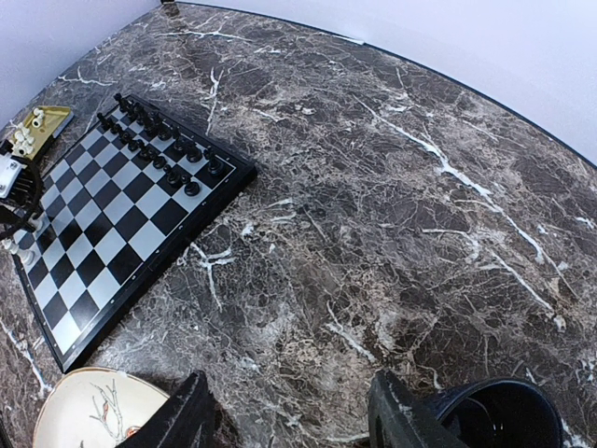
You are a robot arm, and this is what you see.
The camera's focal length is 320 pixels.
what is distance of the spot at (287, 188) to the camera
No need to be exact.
Approximately 31 centimeters.
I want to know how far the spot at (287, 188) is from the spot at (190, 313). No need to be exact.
Approximately 15 centimeters.
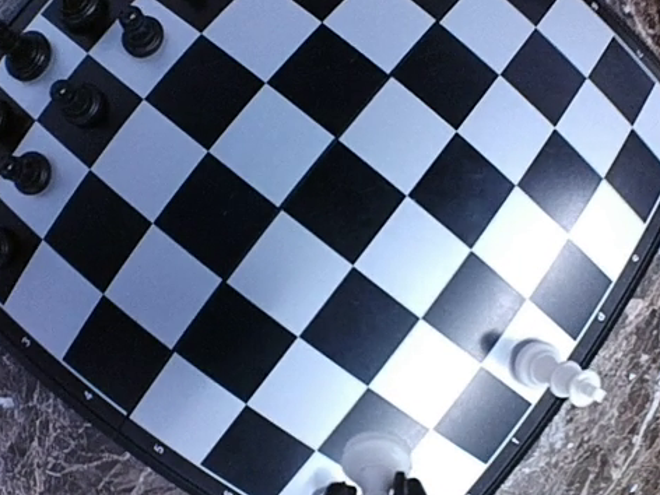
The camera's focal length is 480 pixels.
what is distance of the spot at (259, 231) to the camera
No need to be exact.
Approximately 16 centimeters.
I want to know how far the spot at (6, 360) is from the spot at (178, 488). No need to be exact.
Approximately 9 centimeters.
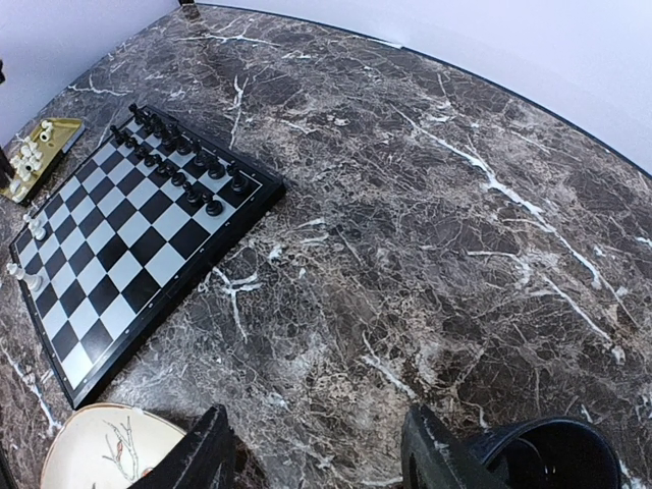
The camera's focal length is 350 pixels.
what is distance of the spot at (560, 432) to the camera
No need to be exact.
Approximately 14 centimeters.
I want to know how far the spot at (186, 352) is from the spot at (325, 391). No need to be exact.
Approximately 12 centimeters.
